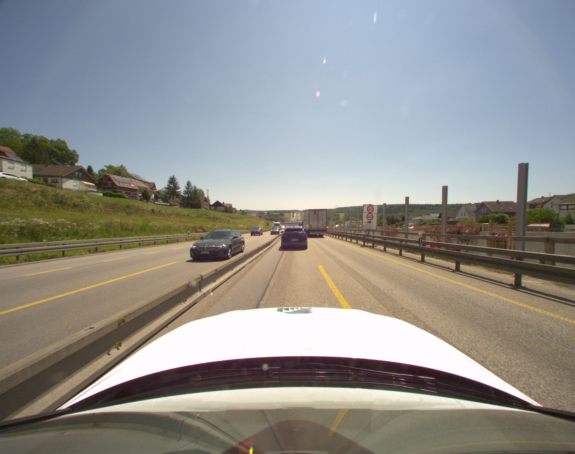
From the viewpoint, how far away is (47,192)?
112ft

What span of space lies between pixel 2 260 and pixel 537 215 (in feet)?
318

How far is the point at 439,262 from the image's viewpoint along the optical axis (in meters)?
8.84

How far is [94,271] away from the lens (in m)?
8.04

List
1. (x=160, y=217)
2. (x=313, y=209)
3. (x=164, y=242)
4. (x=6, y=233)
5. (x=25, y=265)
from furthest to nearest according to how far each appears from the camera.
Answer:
(x=160, y=217)
(x=313, y=209)
(x=164, y=242)
(x=6, y=233)
(x=25, y=265)

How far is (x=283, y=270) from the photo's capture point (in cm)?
759

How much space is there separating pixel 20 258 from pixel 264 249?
11.7 m

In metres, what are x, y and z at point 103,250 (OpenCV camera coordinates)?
(-12.87, 1.69, 14.68)

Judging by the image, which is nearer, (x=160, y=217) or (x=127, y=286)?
(x=127, y=286)

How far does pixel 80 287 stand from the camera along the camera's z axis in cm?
566

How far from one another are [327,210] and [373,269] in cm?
2312

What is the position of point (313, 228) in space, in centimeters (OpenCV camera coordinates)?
(309, 38, 3010)

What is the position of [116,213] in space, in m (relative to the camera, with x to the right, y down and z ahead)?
(-37.60, -2.53, 46.24)

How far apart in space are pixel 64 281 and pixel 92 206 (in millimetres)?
46949

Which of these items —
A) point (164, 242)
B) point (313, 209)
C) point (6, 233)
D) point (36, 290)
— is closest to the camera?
point (36, 290)

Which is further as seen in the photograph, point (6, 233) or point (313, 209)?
point (313, 209)

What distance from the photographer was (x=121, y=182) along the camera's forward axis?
261ft

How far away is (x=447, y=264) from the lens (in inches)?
330

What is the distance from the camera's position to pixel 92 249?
14.1 metres

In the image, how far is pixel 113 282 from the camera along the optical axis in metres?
6.22

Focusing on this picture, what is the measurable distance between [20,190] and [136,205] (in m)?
26.6

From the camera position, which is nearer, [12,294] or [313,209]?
[12,294]

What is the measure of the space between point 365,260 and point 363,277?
3.25m
